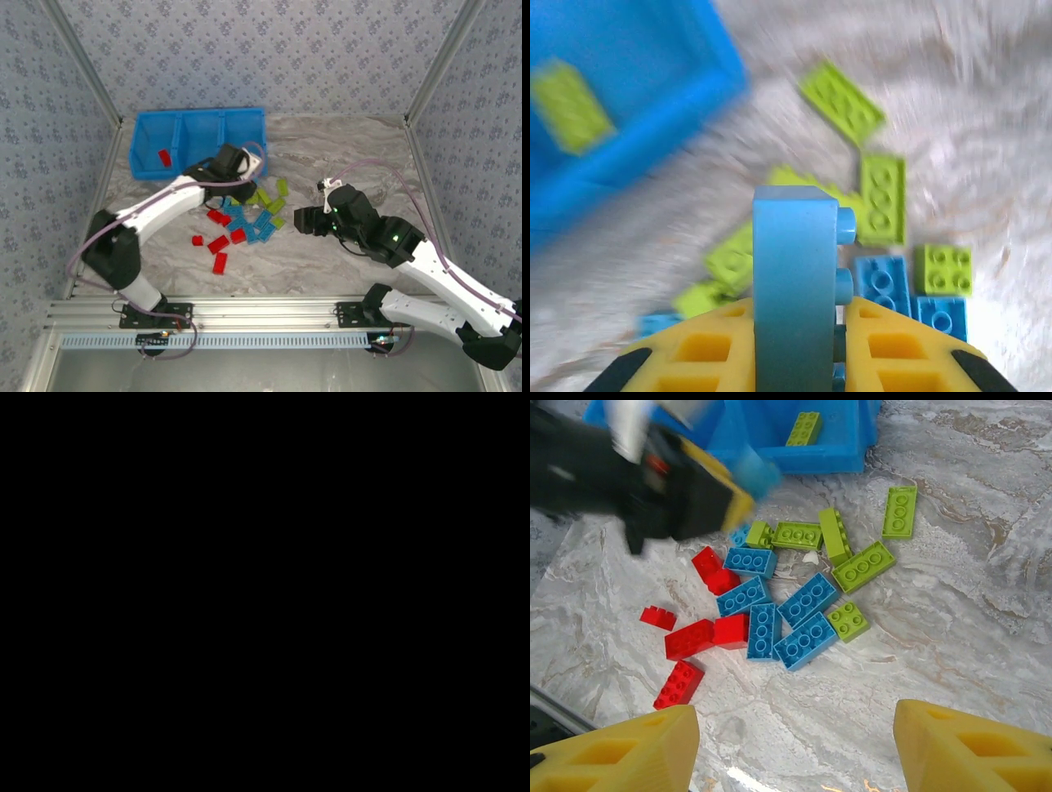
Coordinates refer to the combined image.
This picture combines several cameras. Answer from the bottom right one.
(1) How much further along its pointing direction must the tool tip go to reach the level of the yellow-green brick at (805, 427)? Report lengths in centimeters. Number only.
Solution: 42.6
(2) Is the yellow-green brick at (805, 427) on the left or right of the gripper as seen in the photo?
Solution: right
